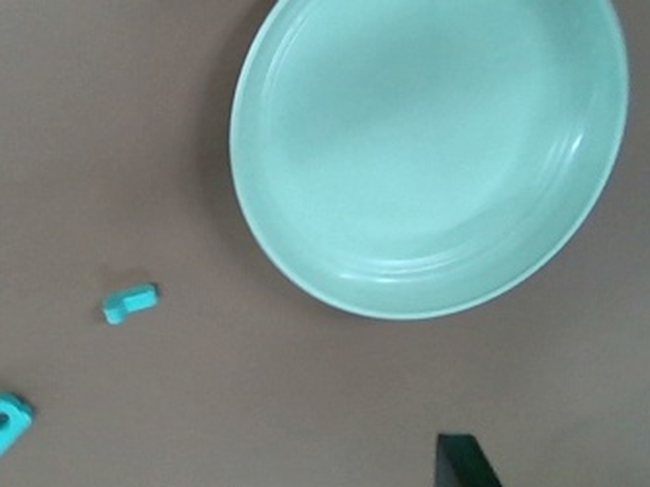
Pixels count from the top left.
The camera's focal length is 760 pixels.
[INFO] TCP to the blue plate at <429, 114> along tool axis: 21.7 centimeters
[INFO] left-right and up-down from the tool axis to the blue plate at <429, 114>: right: 9.1 centimeters, up: 6.5 centimeters
